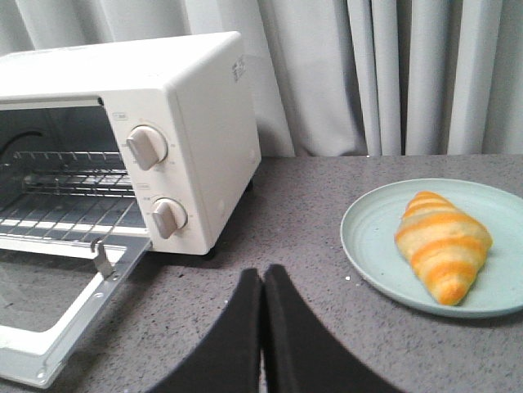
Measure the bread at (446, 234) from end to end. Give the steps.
Actual size ≈ 7.5 cm
Opposite edges: (417, 277), (463, 211)
Apparent size = √((463 - 417)² + (277 - 211)²) = 80 px
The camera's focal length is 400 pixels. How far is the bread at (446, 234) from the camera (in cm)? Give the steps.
Distance from the camera = focal length · actual size / apparent size = 400 · 7.5 / 80 = 37.5 cm
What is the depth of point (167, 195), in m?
0.38
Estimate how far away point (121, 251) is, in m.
0.42
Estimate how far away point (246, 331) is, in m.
0.08
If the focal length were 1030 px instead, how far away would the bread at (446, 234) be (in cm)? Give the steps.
Distance from the camera = focal length · actual size / apparent size = 1030 · 7.5 / 80 = 96.6 cm
